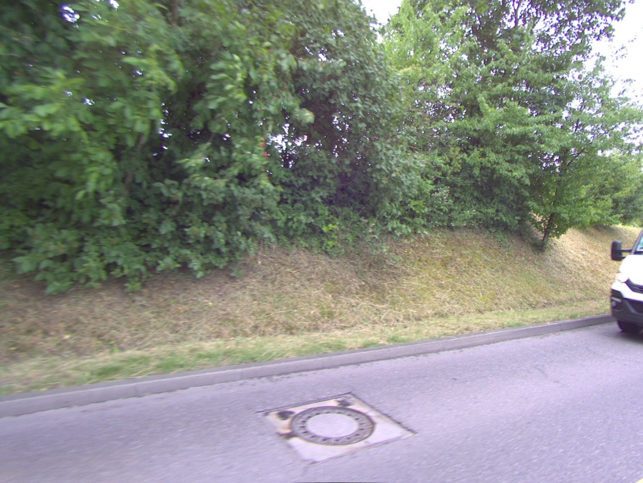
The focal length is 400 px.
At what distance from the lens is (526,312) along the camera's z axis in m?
7.61

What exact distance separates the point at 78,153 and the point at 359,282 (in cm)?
506

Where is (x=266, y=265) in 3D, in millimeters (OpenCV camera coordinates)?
(-978, 423, 7164)

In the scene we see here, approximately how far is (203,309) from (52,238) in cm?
207

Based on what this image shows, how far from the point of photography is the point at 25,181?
5.04 metres

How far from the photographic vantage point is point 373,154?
7177mm

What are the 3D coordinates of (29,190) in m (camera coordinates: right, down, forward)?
(-3.58, -0.60, 5.07)

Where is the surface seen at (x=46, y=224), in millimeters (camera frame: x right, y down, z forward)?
(-3551, -213, 5310)

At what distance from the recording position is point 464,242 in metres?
10.2

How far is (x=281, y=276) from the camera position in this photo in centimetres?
713

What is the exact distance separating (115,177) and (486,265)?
27.4ft

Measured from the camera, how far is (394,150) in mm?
7555

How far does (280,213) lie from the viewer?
26.0 ft

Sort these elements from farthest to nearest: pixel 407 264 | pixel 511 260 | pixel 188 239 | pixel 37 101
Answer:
pixel 511 260 > pixel 407 264 > pixel 188 239 > pixel 37 101

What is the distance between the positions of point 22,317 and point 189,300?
195 centimetres

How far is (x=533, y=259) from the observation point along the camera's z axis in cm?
1107

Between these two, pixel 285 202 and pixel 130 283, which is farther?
pixel 285 202

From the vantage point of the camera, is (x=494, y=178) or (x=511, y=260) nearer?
(x=511, y=260)

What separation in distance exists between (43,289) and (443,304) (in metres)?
6.59

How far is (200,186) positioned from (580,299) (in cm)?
929

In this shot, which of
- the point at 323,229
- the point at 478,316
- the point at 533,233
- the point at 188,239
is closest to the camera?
the point at 188,239

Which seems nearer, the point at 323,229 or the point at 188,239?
the point at 188,239

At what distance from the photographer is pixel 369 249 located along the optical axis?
8730 millimetres
